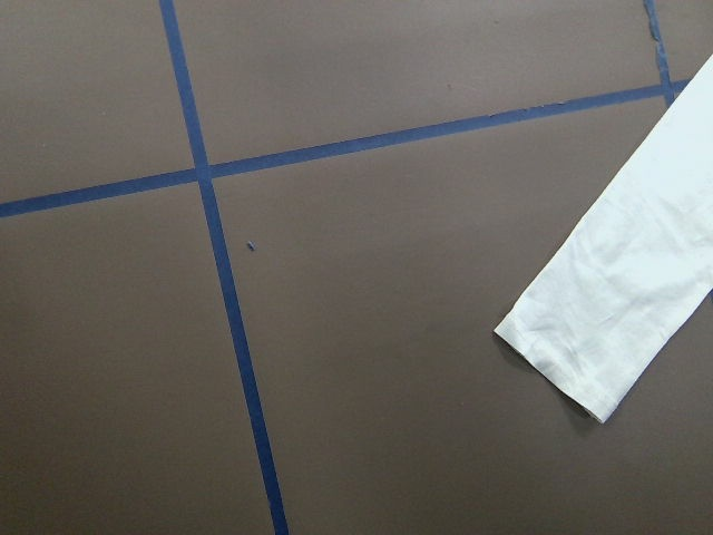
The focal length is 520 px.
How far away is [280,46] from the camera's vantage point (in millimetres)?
401

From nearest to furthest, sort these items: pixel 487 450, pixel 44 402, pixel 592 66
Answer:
pixel 44 402
pixel 487 450
pixel 592 66

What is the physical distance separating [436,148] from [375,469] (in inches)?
10.05

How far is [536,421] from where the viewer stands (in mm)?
416

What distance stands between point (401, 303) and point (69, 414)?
254 millimetres

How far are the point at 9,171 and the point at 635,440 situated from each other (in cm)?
52.7

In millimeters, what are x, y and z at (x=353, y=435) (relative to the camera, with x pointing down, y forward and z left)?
(125, 395, 3)

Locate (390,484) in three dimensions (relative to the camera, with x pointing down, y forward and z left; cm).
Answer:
(16.4, 39.7, -2.6)

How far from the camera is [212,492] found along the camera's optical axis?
378 mm

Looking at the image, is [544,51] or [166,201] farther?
[544,51]

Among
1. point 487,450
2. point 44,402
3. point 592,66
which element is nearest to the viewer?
point 44,402

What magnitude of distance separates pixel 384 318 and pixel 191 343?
0.480ft

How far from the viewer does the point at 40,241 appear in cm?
37.0

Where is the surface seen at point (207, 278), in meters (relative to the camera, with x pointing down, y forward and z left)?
(0.006, 0.386, 0.111)

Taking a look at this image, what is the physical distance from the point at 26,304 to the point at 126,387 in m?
0.09

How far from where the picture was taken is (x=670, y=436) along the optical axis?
16.98 inches

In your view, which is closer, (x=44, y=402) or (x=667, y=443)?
(x=44, y=402)

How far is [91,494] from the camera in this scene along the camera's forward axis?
1.202ft

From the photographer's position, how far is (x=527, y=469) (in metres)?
0.41

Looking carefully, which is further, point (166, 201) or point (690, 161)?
point (690, 161)

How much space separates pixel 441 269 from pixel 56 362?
0.29 metres

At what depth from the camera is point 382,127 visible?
0.41 m

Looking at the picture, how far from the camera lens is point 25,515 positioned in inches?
14.14
